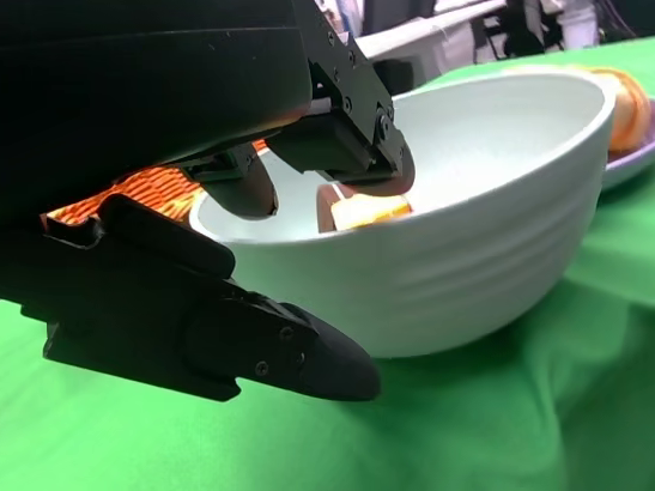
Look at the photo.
Pixel (x=285, y=247) and pixel (x=452, y=140): distance, in m? Digits only.
0.181

Distance to pixel (x=610, y=30) exceeds distance to pixel (x=285, y=247) by how much, in m? Digits only.
2.180

So how far away from us is pixel (x=538, y=171) in this picture, in m? Digits only.
0.146

Give me the range from the camera to pixel (x=620, y=164). Give it in m. Digits only.
0.288

how far away is pixel (x=452, y=140) from the camera in this shot
Give it in m. Digits only.
0.298

From where this photo was taken, how far away is pixel (x=283, y=396), in m? Digits only.
0.240

i need the depth for pixel (x=179, y=406)
Give it in m. Digits only.
0.259

